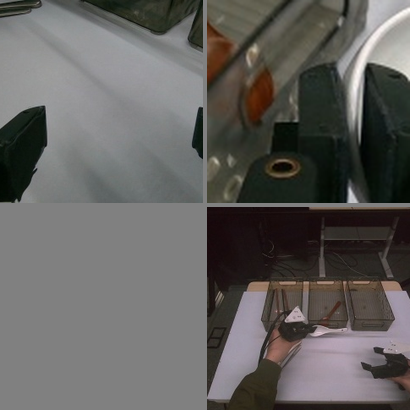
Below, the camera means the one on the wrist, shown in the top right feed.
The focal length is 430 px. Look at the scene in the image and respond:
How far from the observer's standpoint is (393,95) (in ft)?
0.300

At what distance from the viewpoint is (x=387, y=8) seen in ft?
0.879

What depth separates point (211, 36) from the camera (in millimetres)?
243

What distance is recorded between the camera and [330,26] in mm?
207

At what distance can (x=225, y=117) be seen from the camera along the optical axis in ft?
0.507

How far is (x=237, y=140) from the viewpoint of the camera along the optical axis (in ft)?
0.564

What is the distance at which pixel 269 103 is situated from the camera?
183 millimetres

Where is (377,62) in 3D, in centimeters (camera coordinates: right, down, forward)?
(2.1, -1.2, 12.7)

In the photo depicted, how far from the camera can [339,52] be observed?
0.234 m

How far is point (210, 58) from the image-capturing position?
22.6 centimetres
